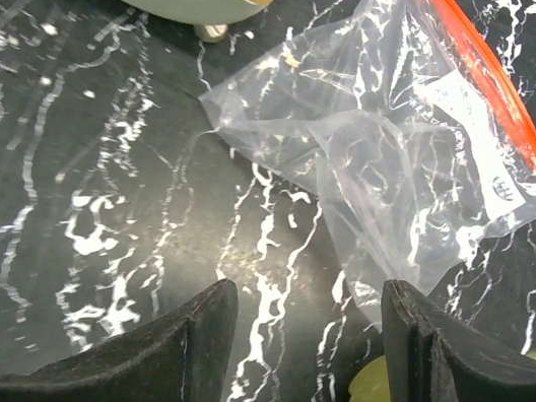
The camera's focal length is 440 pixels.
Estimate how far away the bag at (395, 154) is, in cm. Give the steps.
Real size ≈ 23.7 cm
Opposite edges: (313, 28), (464, 259)
Apparent size = √((464 - 313)² + (259 - 28)²) = 276 px
Depth = focal length · real size / apparent size = 440 · 23.7 / 276 = 37.8 cm
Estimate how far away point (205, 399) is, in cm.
10.7
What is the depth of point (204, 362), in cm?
10.6
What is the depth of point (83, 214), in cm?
29.2
